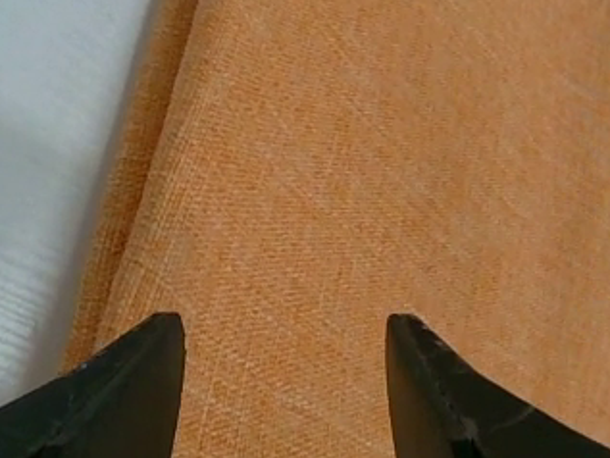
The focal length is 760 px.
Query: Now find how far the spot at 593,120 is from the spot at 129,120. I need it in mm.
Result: 273 millimetres
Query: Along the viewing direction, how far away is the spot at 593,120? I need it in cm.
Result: 39.8 centimetres
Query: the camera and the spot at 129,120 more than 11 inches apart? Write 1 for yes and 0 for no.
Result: 0
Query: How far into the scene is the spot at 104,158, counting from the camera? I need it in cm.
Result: 21.5 centimetres
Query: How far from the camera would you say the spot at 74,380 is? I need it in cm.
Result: 10.6 centimetres
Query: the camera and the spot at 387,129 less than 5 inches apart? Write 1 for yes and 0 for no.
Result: 0
